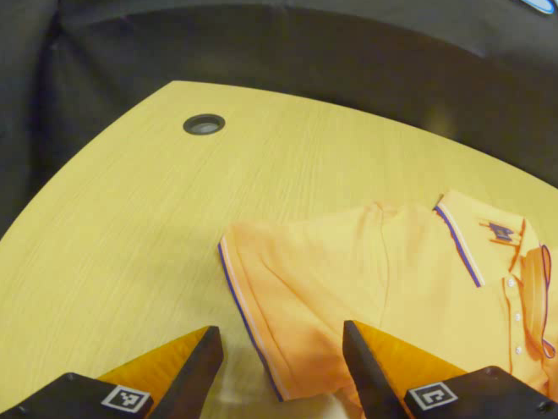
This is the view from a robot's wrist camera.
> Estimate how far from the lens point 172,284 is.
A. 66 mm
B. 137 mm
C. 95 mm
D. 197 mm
D.
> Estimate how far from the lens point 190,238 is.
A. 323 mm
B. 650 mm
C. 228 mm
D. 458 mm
C.
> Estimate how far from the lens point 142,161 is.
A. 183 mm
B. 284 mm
B.
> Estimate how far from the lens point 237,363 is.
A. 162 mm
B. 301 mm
A.
